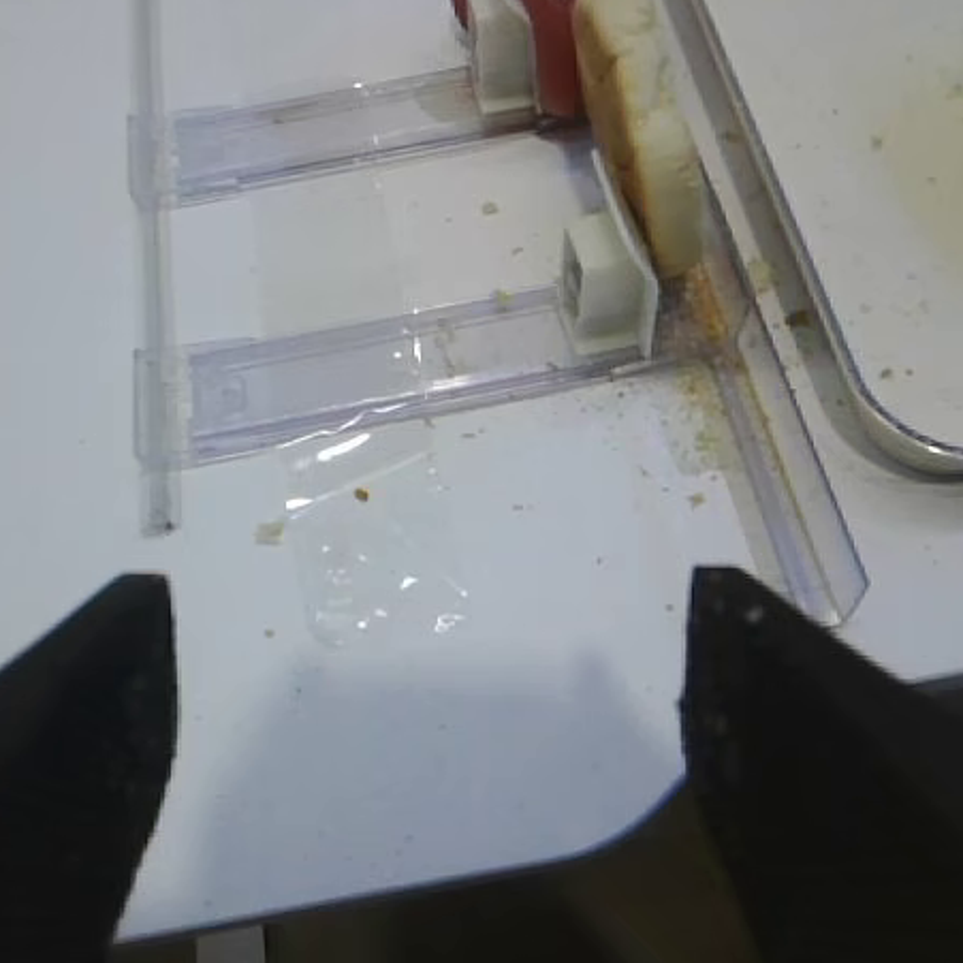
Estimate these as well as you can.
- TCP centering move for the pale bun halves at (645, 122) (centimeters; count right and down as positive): 5.4, -4.1
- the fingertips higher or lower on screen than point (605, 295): lower
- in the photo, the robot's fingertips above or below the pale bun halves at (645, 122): below
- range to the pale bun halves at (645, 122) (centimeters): 25.2
